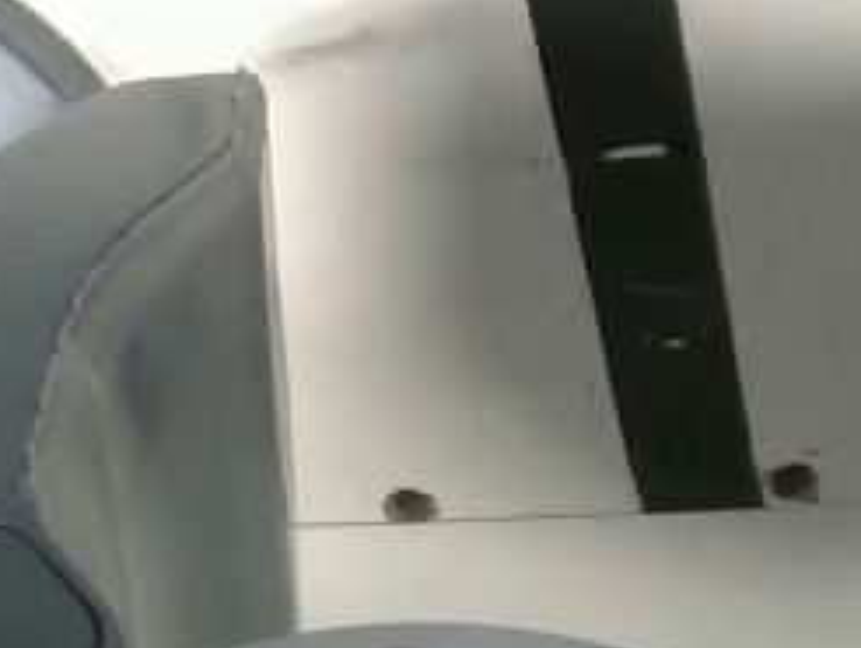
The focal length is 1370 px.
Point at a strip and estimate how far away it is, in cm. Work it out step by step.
Pixel: (589, 40)
Edges: (539, 54), (679, 25)
Apparent size = √((679 - 539)² + (54 - 25)²) = 143 px
Real size ≈ 2.0 cm
Depth = focal length × real size / apparent size = 1370 × 2.0 / 143 = 19.2 cm
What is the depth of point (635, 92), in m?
0.195
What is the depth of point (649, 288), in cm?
21.1
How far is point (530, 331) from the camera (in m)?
0.220
